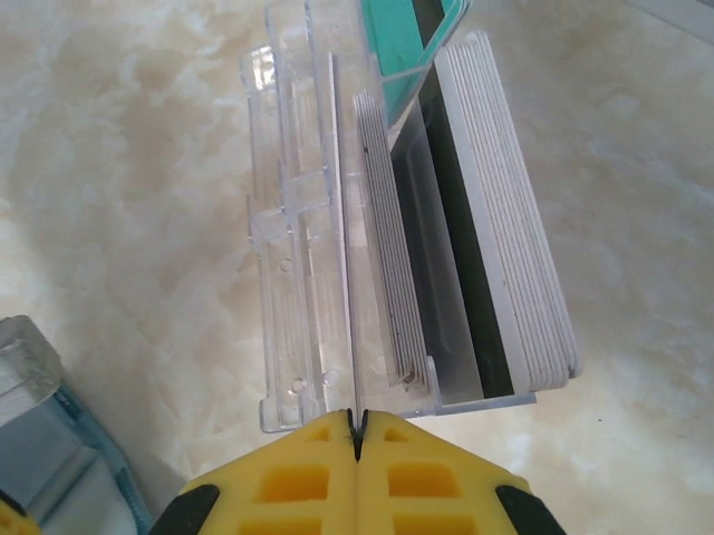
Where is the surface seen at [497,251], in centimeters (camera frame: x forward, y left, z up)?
(8.9, -2.8, 0.4)

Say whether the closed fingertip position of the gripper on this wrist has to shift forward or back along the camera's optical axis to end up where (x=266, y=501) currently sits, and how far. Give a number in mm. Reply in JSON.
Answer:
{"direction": "back", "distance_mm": 28}

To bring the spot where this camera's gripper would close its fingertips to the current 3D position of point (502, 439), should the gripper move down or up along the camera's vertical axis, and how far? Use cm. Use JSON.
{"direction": "down", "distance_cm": 3.6}

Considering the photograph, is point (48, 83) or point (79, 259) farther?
point (48, 83)

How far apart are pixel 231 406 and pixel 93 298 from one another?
11.0cm

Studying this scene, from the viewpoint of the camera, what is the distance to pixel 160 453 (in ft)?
0.710

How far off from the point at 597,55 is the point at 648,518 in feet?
0.718

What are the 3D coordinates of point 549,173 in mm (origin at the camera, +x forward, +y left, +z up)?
(216, -95, 49)

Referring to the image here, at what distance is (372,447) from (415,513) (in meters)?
0.018

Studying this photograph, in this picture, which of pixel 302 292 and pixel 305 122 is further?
pixel 305 122

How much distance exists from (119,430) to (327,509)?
0.690 ft

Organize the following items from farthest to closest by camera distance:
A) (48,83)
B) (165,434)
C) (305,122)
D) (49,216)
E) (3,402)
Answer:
(48,83) > (49,216) > (305,122) > (165,434) > (3,402)

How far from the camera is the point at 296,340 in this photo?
21.7 centimetres

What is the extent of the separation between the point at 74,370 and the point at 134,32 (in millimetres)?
236

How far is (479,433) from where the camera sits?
0.189 metres

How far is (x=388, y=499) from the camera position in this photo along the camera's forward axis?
0.060 metres

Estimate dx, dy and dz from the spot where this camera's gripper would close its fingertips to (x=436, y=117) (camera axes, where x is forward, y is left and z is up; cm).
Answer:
(1.5, -1.9, 7.4)

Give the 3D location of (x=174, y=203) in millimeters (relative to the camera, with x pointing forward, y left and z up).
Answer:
(258, 108, 41)

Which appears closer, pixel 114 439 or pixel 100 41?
pixel 114 439

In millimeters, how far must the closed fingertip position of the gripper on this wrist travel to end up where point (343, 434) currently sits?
14

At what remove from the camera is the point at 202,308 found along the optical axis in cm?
23.5

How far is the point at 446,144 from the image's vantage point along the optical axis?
10.5 cm

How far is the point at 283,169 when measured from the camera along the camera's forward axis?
0.244 m

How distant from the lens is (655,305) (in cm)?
18.9

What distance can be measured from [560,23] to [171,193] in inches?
9.50

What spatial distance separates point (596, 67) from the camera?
0.227 meters

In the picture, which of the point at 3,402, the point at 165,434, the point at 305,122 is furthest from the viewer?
the point at 305,122
